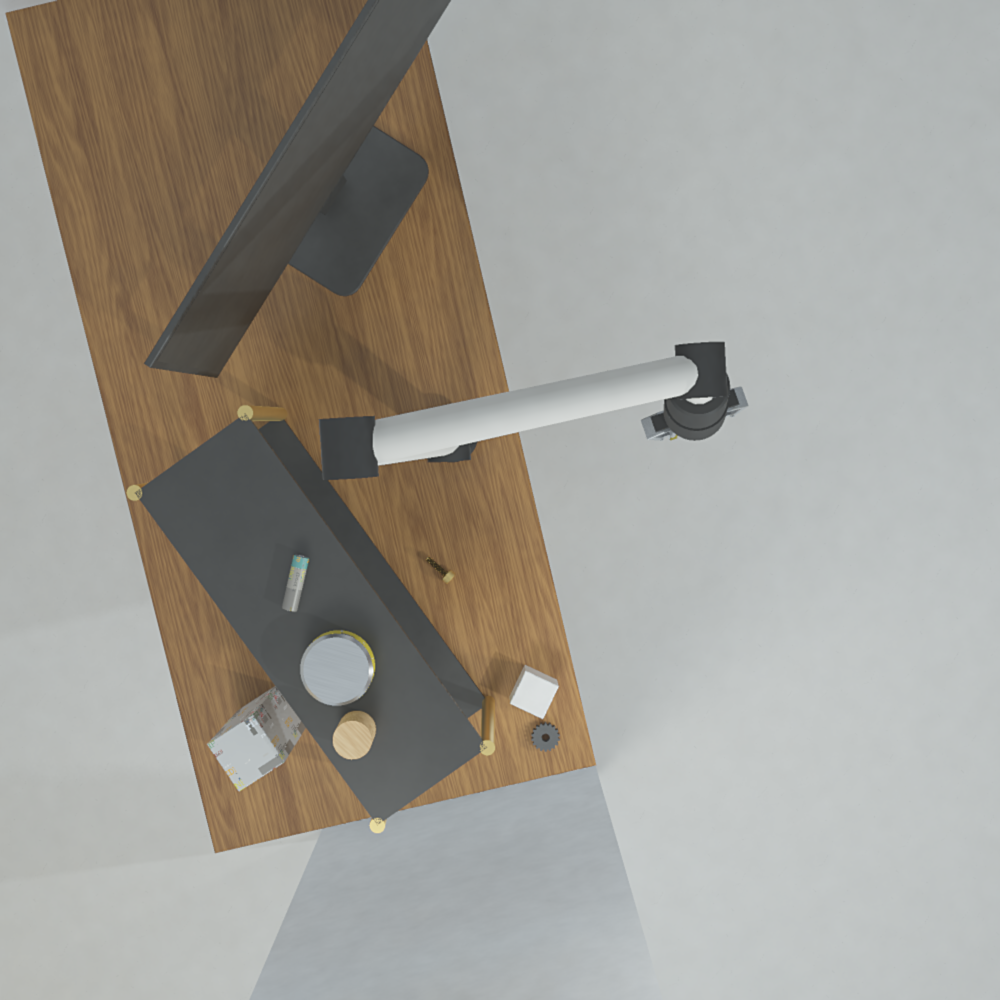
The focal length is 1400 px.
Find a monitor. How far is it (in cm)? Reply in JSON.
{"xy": [312, 189], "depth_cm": 167.6}
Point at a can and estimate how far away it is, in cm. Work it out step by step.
Pixel: (337, 667)
Opposite edges: (320, 701), (354, 634)
Apparent span = sqrt((354 - 320)^2 + (701 - 634)^2) = 75 px
Real span: about 8.8 cm
Depth = focal length * real span / apparent span = 1400 * 8.8 / 75 = 164.3 cm
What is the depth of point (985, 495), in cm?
279.2
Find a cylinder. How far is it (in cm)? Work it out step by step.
Pixel: (354, 735)
Opposite edges: (344, 756), (365, 713)
Apparent span = sqrt((365 - 344)^2 + (756 - 713)^2) = 48 px
Real span: about 5.6 cm
Depth = focal length * real span / apparent span = 1400 * 5.6 / 48 = 163.3 cm
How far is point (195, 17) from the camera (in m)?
1.889
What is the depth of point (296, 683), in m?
1.667
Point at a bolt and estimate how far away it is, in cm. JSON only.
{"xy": [443, 572], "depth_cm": 192.0}
